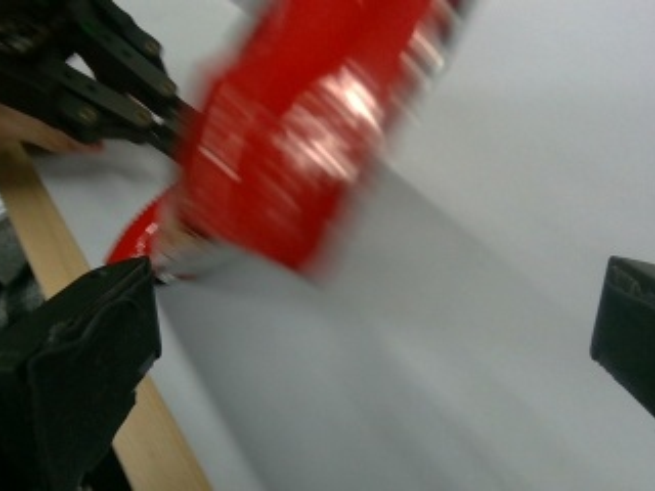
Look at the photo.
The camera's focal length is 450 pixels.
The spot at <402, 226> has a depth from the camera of 0.215m.
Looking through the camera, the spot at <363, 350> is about 0.190m away.
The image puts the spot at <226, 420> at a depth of 0.185m.
